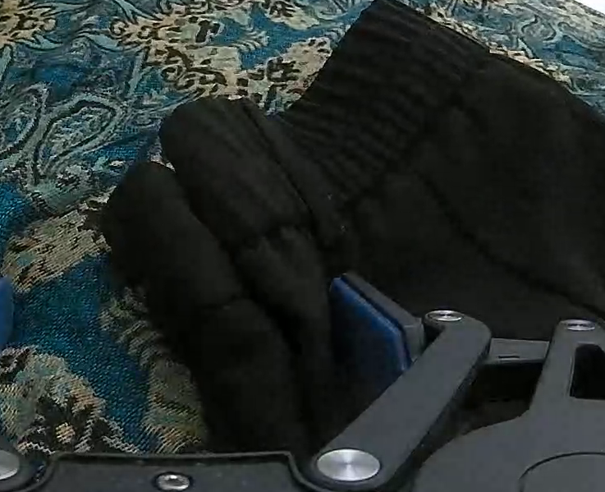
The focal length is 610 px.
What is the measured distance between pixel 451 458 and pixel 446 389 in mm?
18

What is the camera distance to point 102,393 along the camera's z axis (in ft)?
0.430

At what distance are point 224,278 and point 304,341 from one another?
0.073 ft

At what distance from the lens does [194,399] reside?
138mm

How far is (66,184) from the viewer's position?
175 mm

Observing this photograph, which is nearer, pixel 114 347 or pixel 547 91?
pixel 114 347

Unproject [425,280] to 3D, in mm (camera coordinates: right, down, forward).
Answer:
(33, 10, 161)

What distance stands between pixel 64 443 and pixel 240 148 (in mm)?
80

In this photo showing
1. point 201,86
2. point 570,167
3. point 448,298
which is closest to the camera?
point 448,298

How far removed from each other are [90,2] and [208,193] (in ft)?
0.629

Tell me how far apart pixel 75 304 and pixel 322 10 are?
0.236 metres

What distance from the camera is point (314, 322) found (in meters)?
0.131

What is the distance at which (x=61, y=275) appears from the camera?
15.1cm

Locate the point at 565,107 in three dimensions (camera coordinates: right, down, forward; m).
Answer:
(0.091, -0.043, 0.193)

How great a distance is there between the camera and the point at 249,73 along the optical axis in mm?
250

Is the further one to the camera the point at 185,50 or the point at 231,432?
the point at 185,50

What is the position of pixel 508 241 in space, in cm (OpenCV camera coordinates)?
(5.8, 0.0, 16.8)

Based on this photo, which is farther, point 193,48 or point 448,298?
point 193,48

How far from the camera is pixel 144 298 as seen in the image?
0.497ft

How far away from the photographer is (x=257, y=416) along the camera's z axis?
0.405 ft

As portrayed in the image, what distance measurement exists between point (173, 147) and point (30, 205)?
0.049 meters

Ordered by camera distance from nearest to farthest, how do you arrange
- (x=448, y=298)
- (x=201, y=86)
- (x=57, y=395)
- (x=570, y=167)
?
1. (x=57, y=395)
2. (x=448, y=298)
3. (x=570, y=167)
4. (x=201, y=86)

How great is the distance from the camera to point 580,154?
186mm
